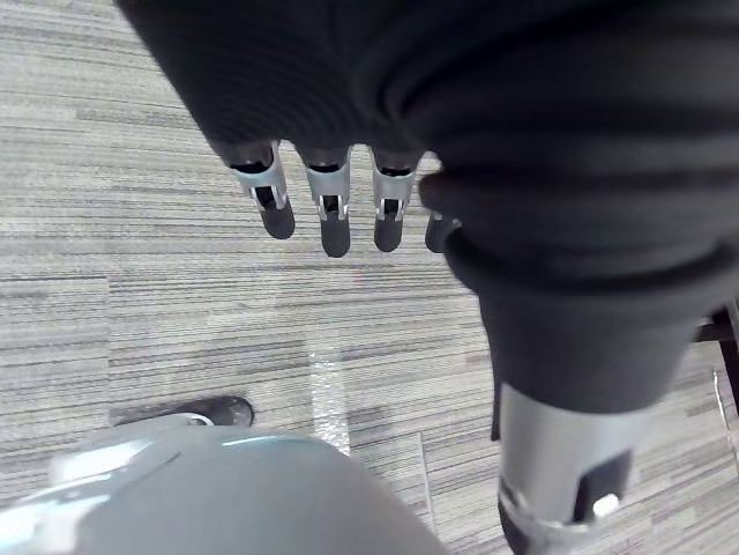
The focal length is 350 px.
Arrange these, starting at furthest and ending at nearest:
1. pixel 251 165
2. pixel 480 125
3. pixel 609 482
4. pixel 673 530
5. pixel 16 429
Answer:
1. pixel 673 530
2. pixel 16 429
3. pixel 251 165
4. pixel 609 482
5. pixel 480 125

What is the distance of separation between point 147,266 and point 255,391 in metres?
0.27

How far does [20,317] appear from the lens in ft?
1.65

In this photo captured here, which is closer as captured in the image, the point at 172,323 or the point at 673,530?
the point at 172,323

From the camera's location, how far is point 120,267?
1.807ft

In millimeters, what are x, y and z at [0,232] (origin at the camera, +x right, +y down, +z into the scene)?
(-559, -83, 511)

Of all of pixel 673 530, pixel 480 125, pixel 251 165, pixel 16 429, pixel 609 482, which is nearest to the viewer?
pixel 480 125

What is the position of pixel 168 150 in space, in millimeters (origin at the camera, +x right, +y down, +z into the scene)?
(-362, -237, 601)

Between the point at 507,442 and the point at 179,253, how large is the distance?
62.2 cm

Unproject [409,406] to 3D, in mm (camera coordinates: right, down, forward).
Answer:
(53, 205, 612)

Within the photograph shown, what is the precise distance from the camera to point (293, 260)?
600mm

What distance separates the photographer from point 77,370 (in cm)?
51.3

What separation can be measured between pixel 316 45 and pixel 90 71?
0.78 metres

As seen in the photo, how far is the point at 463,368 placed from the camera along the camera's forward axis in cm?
66.4

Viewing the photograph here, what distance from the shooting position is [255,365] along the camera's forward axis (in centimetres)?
57.7

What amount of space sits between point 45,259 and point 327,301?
42.2cm

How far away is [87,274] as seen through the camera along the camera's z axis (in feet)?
1.76

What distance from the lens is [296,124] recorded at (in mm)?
82

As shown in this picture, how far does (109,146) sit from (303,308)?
16.27 inches

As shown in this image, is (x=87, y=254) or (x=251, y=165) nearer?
(x=251, y=165)

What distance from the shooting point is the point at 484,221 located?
0.200 feet

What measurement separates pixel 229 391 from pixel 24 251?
0.36m

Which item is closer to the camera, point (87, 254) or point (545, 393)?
point (545, 393)
